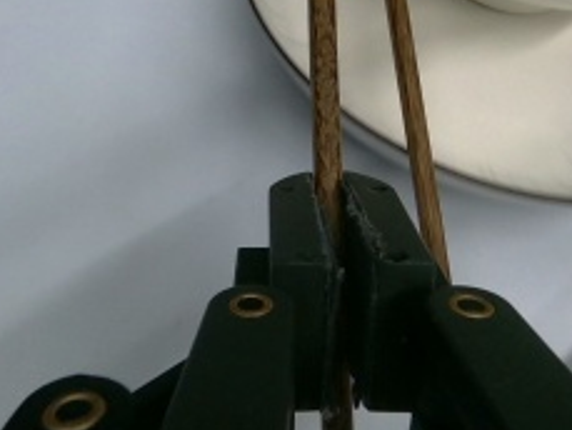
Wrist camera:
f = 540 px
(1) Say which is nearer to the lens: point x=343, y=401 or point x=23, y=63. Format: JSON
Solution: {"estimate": "point x=343, y=401"}
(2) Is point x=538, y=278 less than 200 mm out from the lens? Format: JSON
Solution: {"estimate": true}
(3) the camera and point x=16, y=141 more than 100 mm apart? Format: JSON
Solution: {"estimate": true}
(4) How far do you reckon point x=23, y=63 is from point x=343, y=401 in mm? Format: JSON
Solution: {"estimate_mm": 151}
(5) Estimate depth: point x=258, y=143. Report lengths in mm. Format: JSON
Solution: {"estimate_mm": 171}
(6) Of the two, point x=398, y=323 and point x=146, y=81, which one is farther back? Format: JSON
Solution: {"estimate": "point x=146, y=81"}
